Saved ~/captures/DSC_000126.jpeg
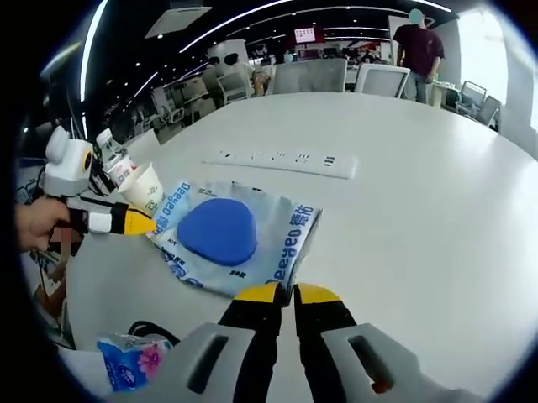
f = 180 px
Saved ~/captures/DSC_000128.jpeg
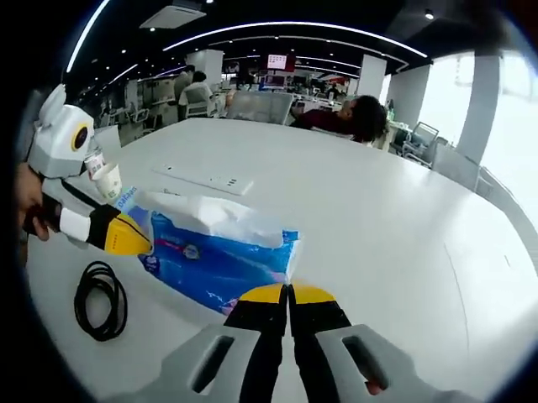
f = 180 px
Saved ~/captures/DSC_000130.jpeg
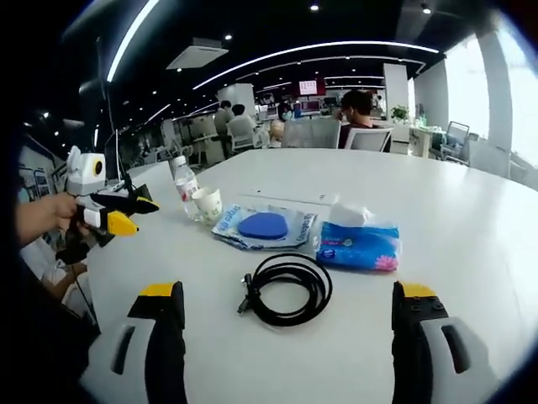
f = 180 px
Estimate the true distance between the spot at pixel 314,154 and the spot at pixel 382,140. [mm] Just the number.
685
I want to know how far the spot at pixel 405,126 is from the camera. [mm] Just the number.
2510
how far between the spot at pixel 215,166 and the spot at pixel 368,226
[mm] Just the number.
925
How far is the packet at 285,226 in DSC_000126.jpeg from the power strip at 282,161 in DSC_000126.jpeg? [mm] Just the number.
139
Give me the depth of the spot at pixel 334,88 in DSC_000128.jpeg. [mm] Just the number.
4057
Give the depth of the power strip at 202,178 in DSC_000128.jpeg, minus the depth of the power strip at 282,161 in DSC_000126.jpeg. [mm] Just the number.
87
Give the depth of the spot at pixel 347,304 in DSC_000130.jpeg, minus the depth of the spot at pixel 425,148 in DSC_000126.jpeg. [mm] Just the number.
-44
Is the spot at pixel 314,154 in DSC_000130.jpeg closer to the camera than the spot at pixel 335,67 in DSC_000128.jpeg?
Yes
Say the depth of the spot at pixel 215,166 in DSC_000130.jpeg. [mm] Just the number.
971
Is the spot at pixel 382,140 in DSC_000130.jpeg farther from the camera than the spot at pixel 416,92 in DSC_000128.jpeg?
No
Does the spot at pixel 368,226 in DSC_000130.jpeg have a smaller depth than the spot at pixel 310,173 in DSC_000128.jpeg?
Yes
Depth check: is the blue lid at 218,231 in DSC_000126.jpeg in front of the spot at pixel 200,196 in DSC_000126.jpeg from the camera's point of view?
Yes
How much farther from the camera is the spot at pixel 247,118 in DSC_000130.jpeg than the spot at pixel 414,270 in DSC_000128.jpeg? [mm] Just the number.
2578
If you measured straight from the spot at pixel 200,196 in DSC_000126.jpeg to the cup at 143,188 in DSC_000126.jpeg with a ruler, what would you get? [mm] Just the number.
92
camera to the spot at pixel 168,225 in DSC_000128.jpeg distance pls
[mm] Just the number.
148
